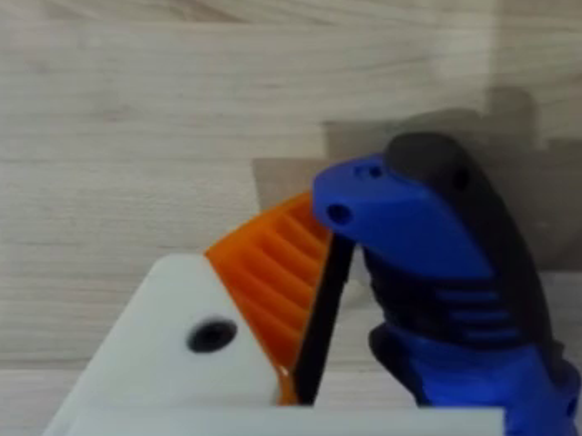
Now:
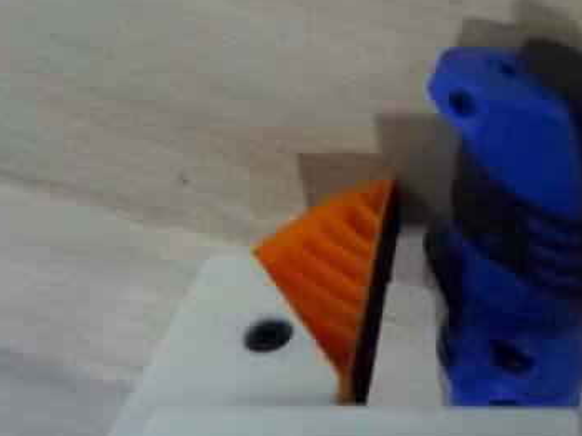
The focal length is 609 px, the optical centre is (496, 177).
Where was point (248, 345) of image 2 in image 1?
on the gripper
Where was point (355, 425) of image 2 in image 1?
on the gripper
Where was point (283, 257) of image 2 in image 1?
on the gripper
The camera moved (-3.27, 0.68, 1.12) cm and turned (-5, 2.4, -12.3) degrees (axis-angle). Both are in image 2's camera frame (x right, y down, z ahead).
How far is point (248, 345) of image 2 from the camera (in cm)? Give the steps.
Same point in image 1: it moves with the camera, so can't triangulate
Depth ≈ 11.8 cm
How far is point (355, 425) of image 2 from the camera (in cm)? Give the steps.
Same point in image 1: it moves with the camera, so can't triangulate
Depth ≈ 9.8 cm
